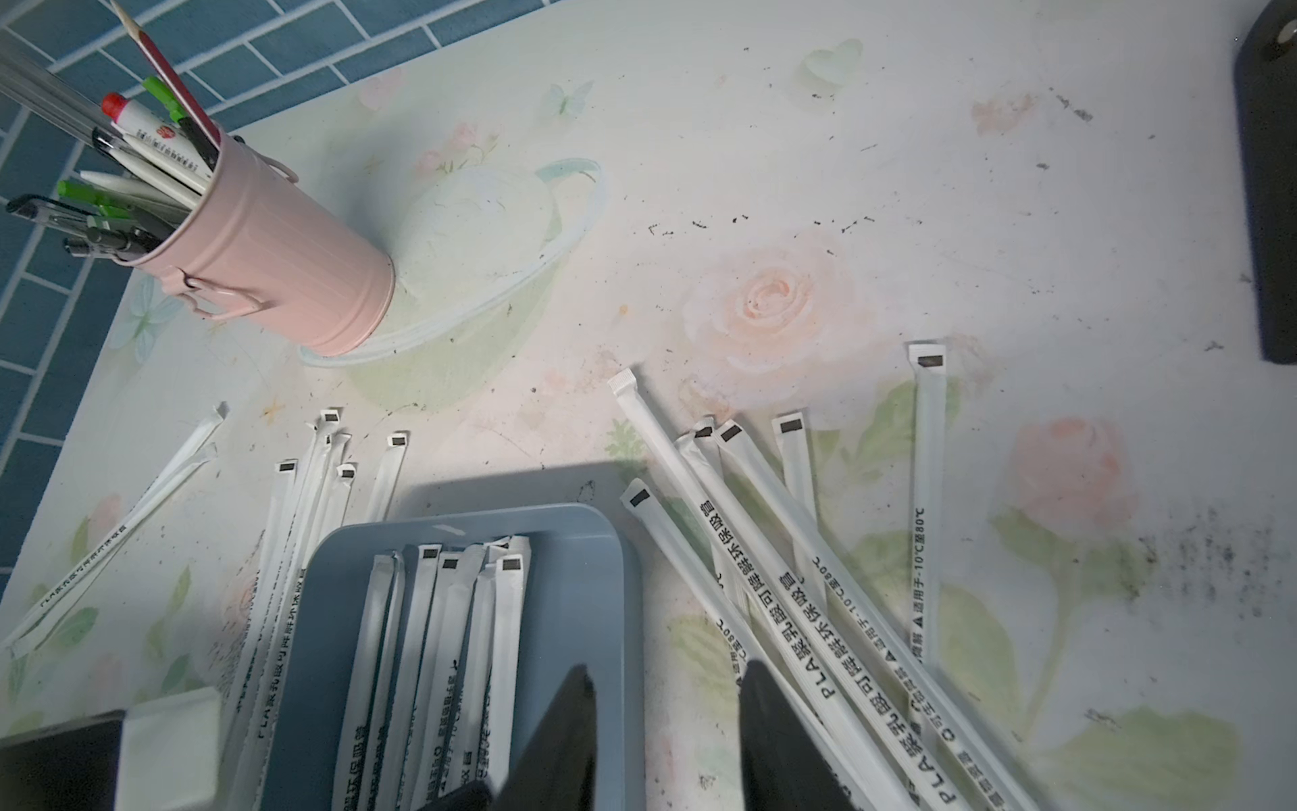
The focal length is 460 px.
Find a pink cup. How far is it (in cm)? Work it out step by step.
Pixel: (259, 255)
Edge pixels: (235, 317), (318, 205)
Apparent size = √((318 - 235)² + (317 - 205)²) = 139 px
Actual size ≈ 8.8 cm
Distance from the camera = focal length · actual size / apparent size = 460 · 8.8 / 139 = 29.1 cm
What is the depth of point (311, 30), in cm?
48.3
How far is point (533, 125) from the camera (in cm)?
37.4
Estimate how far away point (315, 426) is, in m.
0.345
